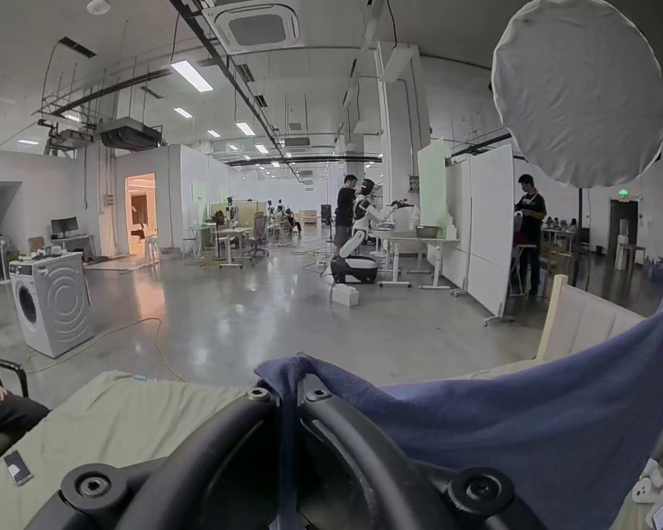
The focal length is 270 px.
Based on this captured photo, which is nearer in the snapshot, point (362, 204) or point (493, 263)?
point (493, 263)

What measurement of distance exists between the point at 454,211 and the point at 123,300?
489.5cm

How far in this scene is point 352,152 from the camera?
7088 mm

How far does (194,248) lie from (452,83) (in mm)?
8044

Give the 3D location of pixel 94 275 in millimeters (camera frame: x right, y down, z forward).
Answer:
(-4870, 262, 4149)

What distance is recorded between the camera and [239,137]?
6.890 meters

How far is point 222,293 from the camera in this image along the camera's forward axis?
139.91 inches

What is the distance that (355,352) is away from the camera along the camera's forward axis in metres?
2.139

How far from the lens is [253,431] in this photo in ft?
0.229

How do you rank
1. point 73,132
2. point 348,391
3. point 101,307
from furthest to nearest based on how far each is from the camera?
point 73,132 > point 101,307 > point 348,391

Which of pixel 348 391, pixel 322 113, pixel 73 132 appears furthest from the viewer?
pixel 322 113

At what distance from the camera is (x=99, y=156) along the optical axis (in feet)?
15.734

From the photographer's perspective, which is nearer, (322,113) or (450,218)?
(450,218)

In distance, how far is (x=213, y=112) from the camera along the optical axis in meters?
6.125

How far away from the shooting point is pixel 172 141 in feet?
19.736

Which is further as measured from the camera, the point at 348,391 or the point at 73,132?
the point at 73,132

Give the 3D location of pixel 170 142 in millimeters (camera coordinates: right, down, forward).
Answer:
(-4273, -3393, 5970)

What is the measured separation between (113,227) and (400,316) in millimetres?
7231

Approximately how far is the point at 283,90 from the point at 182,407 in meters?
7.720

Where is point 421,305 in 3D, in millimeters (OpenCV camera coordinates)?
(1102, 483, 3179)

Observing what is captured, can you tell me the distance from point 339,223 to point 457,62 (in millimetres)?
5784

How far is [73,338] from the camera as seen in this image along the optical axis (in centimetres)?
156.7

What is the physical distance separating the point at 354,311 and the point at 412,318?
648mm
